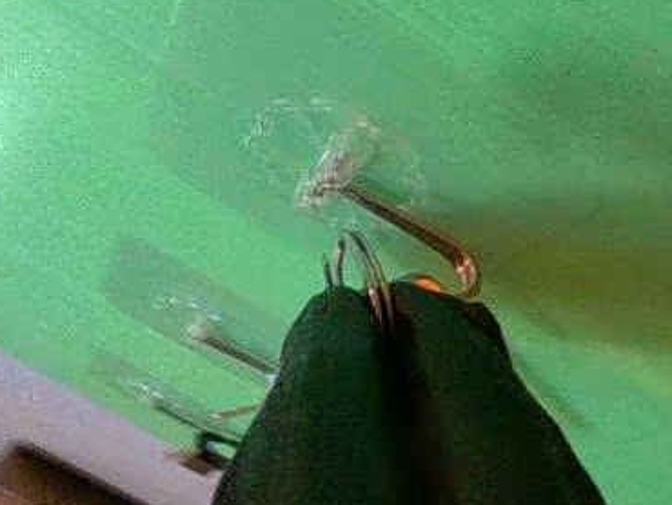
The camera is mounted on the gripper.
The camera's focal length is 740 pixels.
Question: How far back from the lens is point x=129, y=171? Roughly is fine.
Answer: 12 centimetres

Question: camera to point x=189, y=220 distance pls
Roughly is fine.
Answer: 12 centimetres

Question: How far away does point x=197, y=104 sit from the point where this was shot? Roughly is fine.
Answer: 10 centimetres

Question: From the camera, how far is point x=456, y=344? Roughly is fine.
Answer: 8 centimetres

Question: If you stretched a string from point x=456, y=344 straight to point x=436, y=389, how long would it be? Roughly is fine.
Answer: 1 centimetre

